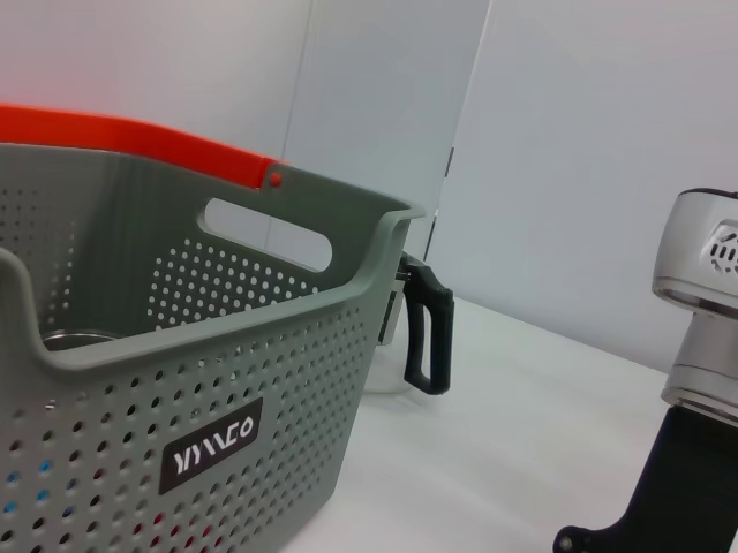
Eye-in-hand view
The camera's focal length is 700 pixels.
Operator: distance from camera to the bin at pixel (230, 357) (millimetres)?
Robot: 272
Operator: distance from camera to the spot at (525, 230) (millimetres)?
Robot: 976
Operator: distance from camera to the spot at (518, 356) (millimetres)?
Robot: 813
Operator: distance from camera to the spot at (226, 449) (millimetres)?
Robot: 290
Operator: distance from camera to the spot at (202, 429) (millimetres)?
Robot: 271
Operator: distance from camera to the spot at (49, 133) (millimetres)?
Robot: 456
